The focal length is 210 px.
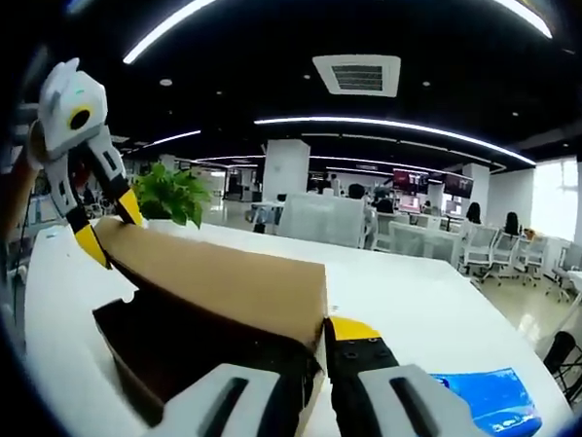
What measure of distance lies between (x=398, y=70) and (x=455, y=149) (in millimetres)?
3558

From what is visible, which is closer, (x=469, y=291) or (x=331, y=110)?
(x=469, y=291)

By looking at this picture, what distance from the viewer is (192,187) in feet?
2.343

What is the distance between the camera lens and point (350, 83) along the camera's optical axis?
7.435 feet

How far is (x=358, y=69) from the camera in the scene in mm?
1896

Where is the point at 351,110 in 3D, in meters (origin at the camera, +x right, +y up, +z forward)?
(1.112, 2.065, 3.385)

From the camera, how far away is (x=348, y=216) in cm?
110.5

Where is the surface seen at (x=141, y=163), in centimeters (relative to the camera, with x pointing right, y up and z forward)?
(-450.5, 167.3, 477.9)

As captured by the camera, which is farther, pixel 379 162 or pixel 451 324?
pixel 379 162

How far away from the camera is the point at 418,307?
0.414m

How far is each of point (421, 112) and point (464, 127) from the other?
106.8 cm

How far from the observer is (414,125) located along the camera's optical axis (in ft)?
10.508

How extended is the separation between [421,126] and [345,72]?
2.227m

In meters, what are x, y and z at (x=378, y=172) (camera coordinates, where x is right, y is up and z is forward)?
(2.135, 1.150, 4.667)

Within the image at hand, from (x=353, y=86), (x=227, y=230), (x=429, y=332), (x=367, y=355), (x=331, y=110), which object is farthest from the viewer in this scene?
(x=331, y=110)

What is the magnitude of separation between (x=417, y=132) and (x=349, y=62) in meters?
2.836

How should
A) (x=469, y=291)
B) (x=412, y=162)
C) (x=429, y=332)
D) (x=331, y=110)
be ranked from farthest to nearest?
(x=412, y=162) → (x=331, y=110) → (x=469, y=291) → (x=429, y=332)

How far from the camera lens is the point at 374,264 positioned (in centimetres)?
74.4

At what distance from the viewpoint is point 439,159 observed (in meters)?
4.322

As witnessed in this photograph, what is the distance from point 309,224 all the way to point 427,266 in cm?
68.2

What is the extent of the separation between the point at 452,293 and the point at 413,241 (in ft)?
1.720

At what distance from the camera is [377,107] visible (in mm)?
3074
